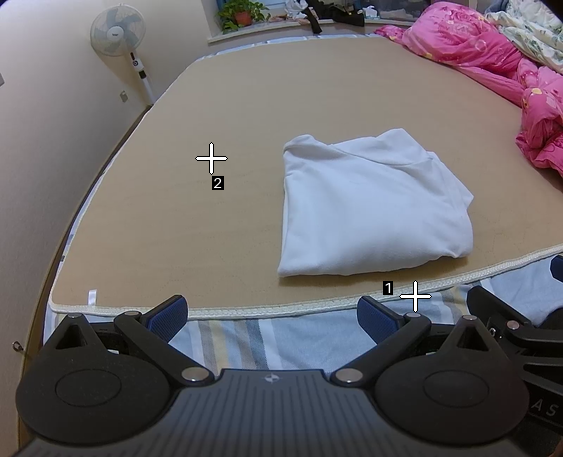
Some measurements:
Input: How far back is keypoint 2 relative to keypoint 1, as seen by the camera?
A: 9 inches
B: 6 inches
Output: A: 9 inches
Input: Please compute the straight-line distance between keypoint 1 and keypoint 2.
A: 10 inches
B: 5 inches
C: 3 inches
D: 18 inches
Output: D: 18 inches
